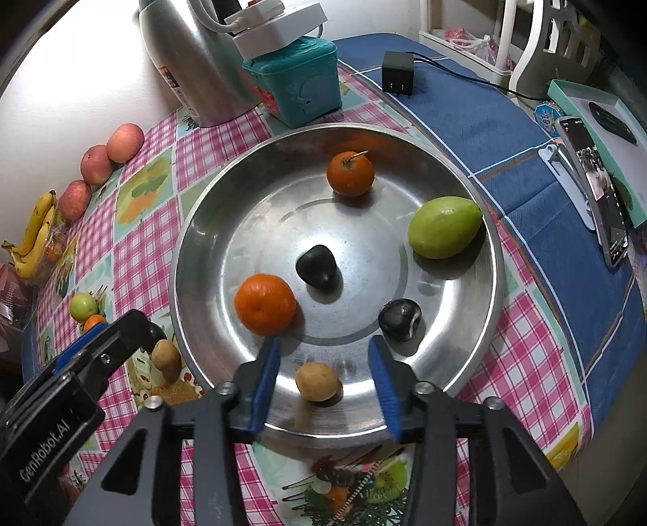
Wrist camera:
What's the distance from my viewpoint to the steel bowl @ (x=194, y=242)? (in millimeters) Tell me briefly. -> Relative to the camera, the steel bowl @ (x=194, y=242) sits at a depth of 181 millimeters.
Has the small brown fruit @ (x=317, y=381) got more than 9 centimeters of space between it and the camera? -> yes
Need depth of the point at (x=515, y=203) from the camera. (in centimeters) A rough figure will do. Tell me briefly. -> The camera is separated from the point at (x=515, y=203) by 17 centimeters.
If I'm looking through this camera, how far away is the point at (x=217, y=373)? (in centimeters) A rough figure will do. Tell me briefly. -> Looking through the camera, the point at (x=217, y=373) is about 15 centimeters away.
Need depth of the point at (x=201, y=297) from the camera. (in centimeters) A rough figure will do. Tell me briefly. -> The estimated depth of the point at (x=201, y=297) from the camera is 18 centimeters.
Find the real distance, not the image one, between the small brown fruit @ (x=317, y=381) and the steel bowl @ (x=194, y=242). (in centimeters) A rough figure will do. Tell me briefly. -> The 3D distance between the small brown fruit @ (x=317, y=381) and the steel bowl @ (x=194, y=242) comes to 14 centimeters.
